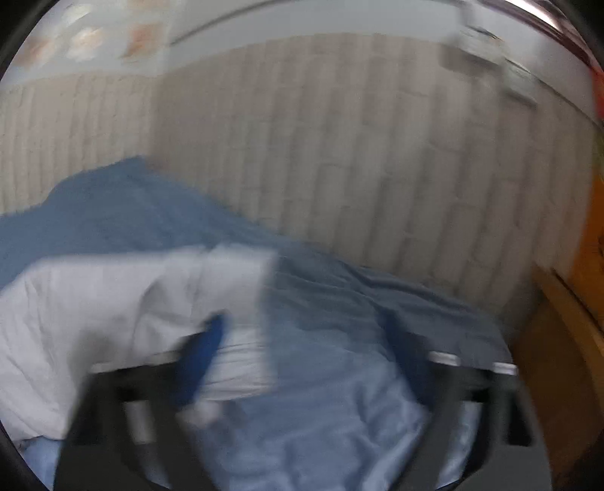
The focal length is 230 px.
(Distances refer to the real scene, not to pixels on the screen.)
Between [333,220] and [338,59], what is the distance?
0.406 m

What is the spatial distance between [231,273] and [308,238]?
0.781 ft

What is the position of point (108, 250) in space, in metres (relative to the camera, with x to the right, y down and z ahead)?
(-0.452, 0.000, 0.409)

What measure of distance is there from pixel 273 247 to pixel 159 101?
105.9 centimetres

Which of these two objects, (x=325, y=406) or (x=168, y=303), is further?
(x=168, y=303)

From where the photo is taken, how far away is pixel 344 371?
10.17 inches

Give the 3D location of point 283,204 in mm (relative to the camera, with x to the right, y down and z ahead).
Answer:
(-50, -122, 614)

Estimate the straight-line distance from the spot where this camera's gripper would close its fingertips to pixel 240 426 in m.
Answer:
0.165

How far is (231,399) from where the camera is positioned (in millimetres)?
209

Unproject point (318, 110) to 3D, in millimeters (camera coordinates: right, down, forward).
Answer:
(37, -335, 490)

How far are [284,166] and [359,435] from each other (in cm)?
58.2

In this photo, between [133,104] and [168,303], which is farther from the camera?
[133,104]

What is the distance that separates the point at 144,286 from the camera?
33.1 centimetres

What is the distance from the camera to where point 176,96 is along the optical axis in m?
0.767

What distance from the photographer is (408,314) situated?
32.6 centimetres

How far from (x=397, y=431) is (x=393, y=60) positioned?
0.636 meters

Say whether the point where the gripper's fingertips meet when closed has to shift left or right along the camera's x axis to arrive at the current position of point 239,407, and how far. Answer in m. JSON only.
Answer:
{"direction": "left", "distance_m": 0.069}

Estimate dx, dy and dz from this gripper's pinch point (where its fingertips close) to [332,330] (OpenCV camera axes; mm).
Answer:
(42, 80, 196)

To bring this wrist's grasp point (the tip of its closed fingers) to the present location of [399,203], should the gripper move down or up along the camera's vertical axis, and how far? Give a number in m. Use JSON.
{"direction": "up", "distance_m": 0.134}

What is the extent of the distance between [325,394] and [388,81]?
566 mm

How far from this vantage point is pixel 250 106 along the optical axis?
586 mm

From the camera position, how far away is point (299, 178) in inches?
22.41

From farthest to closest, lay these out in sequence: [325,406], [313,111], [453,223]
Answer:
[313,111]
[453,223]
[325,406]

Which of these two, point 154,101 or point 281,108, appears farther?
point 154,101

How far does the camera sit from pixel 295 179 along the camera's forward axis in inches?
22.68

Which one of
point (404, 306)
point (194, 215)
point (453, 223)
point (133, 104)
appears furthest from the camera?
point (133, 104)

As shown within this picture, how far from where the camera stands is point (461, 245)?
15.63 inches
